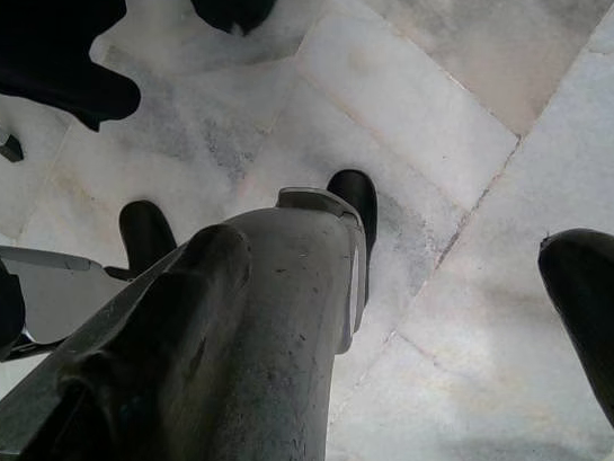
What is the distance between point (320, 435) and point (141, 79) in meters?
0.61

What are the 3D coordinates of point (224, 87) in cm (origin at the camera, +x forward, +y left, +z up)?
(60.3, 10.9, 19.1)

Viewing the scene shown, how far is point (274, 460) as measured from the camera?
0.09 metres

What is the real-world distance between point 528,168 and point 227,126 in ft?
1.30

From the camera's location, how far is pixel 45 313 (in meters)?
0.37

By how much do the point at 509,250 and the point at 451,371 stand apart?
0.18m

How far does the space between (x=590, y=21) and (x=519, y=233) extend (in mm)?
270

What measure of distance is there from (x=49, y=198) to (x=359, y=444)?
569 mm

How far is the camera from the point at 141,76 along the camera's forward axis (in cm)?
61.8

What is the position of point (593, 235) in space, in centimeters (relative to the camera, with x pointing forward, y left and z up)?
(8.8, -5.7, -0.1)

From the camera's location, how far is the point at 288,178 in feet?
1.99

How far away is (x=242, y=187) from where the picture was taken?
0.62 metres

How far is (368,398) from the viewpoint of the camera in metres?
0.64

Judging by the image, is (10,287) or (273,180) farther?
(273,180)

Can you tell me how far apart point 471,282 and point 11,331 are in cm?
49.9

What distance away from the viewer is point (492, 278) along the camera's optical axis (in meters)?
0.59

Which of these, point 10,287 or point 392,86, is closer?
point 10,287

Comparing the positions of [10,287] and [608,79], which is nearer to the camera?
[10,287]

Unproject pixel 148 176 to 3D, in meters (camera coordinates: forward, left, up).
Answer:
(0.639, 0.221, 0.076)

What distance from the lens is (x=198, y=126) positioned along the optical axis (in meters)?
0.62

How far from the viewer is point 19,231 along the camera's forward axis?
26.97 inches
